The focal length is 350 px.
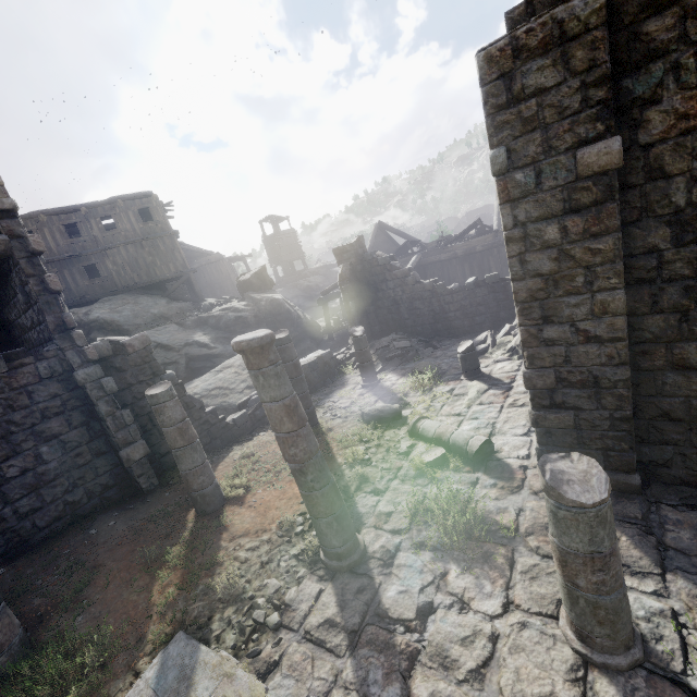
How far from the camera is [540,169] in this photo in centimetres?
440

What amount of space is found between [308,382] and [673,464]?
438 inches

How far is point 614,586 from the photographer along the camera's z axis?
327cm

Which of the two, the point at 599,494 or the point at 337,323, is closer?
the point at 599,494

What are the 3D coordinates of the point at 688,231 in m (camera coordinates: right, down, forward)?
(4.07, -1.40, 4.17)

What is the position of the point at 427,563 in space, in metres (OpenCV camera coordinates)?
(1.18, 3.22, 5.22)

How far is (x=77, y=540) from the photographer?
7.22 m

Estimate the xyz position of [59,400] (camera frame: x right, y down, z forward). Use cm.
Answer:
(-643, 115, 775)

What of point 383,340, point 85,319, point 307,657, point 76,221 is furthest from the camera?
point 76,221

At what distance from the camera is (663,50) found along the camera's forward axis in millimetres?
3773

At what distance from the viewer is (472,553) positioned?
513 centimetres

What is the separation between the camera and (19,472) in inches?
280

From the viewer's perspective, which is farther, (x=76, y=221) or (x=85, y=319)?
(x=76, y=221)

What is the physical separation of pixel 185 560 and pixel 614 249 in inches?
324

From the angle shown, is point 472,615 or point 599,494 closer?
point 599,494

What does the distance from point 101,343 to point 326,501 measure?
686 centimetres

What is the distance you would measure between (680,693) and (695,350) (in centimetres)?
374

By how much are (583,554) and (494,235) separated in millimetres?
19465

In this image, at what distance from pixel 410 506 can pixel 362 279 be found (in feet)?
42.2

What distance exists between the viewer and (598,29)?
3.69 m

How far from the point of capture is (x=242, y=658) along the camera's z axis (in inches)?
183

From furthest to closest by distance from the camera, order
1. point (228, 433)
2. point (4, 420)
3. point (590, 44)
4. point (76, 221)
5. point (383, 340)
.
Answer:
point (76, 221)
point (383, 340)
point (228, 433)
point (4, 420)
point (590, 44)

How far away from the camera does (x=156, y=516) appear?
7656 mm
